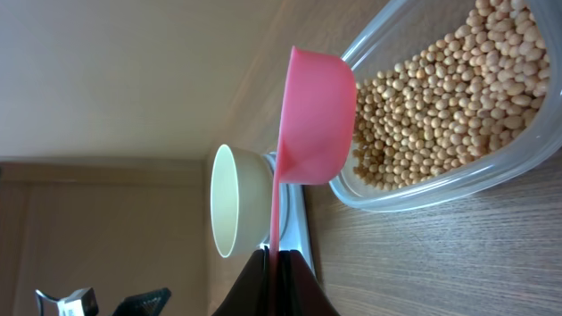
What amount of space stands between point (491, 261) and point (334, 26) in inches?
11.57

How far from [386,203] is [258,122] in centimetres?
45.8

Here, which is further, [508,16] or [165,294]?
[165,294]

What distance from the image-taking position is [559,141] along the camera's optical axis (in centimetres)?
10.6

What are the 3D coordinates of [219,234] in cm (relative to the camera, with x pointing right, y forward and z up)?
(-10.2, 47.6, -12.6)

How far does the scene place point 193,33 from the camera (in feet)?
1.83

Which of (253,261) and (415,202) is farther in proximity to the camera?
(415,202)

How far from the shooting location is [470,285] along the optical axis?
0.20 meters

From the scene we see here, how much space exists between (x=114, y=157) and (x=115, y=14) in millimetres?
739

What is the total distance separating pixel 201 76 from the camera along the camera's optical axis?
0.69m

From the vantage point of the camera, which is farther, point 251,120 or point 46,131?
point 46,131

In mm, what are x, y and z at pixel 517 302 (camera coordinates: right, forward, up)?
(141, 172, -86)

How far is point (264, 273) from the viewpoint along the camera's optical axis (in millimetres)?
75

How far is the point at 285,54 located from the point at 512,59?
377 millimetres

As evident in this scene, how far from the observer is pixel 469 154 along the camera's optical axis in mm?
161

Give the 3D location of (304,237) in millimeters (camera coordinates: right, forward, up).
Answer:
(31, 382, -105)

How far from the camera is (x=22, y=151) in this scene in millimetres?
954

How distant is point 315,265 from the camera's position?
380 mm

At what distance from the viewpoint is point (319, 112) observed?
11.9 cm

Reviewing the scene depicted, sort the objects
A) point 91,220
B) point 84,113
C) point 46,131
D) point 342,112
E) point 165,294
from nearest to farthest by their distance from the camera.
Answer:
point 342,112, point 165,294, point 84,113, point 46,131, point 91,220

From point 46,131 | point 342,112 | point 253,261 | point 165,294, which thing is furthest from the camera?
point 46,131

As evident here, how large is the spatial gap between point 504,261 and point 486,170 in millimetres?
92

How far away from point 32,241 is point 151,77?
2.510ft
